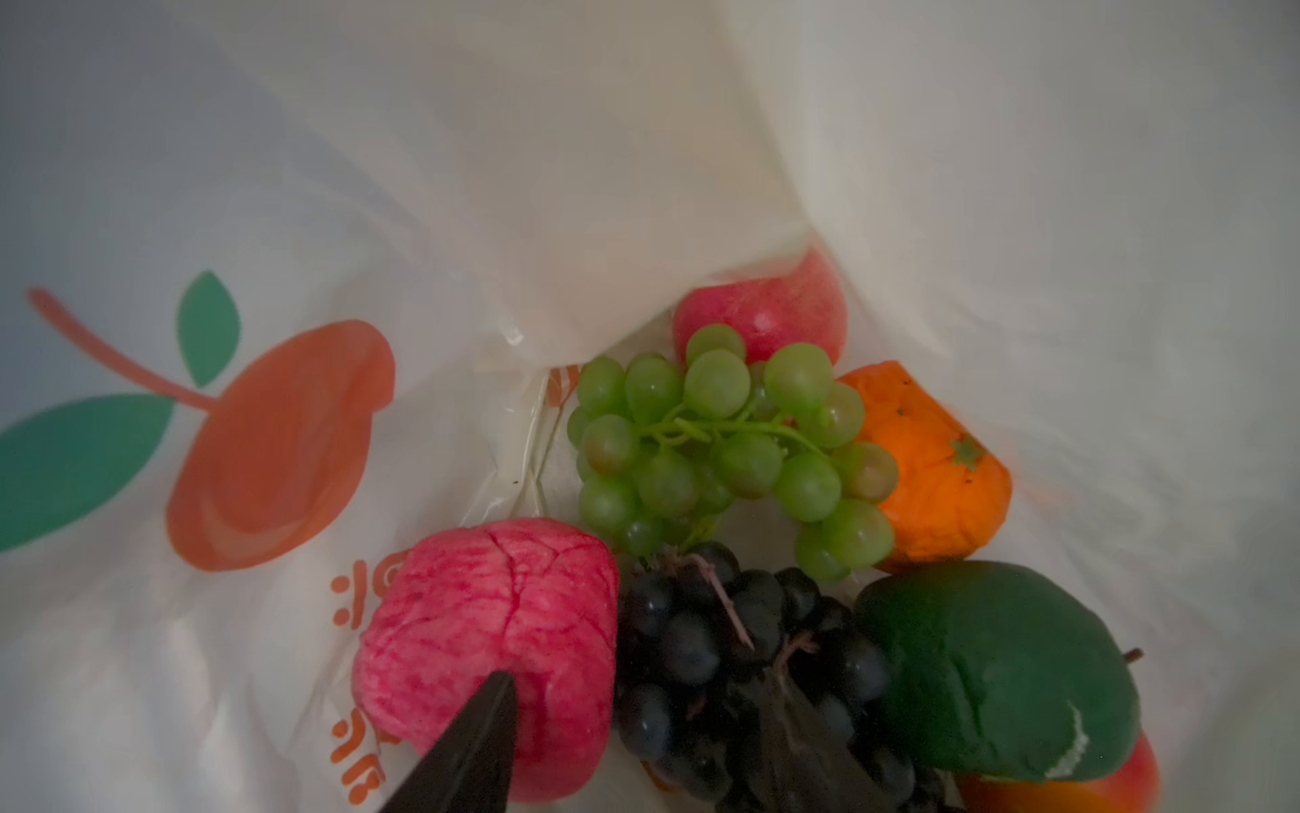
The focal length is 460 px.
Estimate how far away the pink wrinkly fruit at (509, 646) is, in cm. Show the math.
True size: about 5.9 cm
Opposite edges: (391, 585), (611, 699)
Apparent size = sqrt((611 - 391)^2 + (699 - 585)^2) = 248 px
Depth = focal length * true size / apparent size = 460 * 5.9 / 248 = 10.9 cm
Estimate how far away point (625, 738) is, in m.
0.130
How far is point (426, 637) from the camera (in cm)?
10.2
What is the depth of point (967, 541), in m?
0.149
